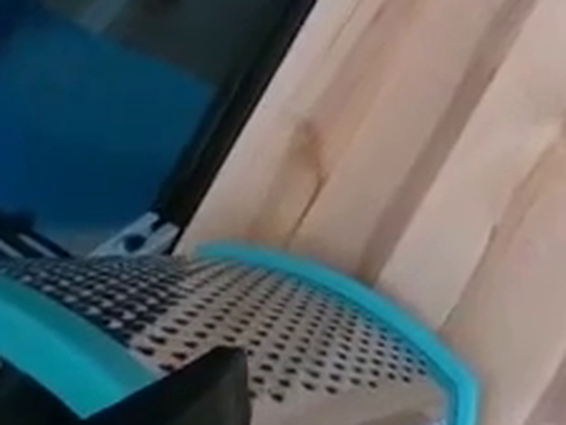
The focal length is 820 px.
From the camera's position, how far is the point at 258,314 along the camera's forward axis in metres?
0.276

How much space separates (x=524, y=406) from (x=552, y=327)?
3.5 cm

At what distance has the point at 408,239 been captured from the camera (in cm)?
36.6

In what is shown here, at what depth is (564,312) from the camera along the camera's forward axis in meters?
0.332

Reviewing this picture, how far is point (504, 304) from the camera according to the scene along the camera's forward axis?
344 millimetres

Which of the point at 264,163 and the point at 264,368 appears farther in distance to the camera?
the point at 264,163

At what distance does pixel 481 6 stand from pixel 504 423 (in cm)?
18.7

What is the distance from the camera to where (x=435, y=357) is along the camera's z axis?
0.330 m

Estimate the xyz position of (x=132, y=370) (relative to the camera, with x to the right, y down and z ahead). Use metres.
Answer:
(-0.031, 0.034, 0.184)

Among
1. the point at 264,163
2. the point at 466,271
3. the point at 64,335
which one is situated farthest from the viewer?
the point at 264,163

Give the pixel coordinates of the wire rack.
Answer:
[261,357]

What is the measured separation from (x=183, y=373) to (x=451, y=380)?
0.808 feet

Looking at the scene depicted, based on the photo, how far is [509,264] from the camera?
0.346 metres

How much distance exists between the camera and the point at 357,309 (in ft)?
1.127

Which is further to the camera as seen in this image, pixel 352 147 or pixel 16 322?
pixel 352 147

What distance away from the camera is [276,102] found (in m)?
0.404

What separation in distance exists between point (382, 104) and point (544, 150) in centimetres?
7.9

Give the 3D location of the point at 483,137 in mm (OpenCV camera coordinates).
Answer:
(90, -33, 359)
